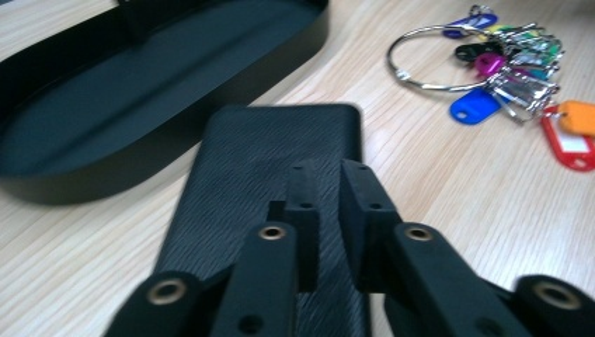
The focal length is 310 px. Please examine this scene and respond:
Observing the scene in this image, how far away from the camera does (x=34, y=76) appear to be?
235 millimetres

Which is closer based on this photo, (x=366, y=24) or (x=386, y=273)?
(x=386, y=273)

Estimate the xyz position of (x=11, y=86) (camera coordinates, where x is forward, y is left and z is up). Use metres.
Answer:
(0.223, 0.211, 0.061)

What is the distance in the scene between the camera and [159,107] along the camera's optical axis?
0.740ft

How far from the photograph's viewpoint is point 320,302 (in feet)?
0.364

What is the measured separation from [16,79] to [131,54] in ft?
0.276

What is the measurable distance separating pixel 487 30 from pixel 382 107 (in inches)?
5.11

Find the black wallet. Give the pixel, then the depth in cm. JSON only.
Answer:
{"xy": [272, 174], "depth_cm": 16.2}

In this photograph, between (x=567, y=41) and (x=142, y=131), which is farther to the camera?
(x=567, y=41)

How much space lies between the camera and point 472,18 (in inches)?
10.24

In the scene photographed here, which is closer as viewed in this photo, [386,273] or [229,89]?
[386,273]

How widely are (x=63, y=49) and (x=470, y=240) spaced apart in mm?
318

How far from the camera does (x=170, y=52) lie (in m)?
0.269

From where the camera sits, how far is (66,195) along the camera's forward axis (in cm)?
16.8

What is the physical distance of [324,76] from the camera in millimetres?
237

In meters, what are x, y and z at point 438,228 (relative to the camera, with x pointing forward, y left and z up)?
(0.156, -0.072, -0.030)

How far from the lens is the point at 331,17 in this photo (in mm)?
292

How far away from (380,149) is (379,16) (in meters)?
0.167
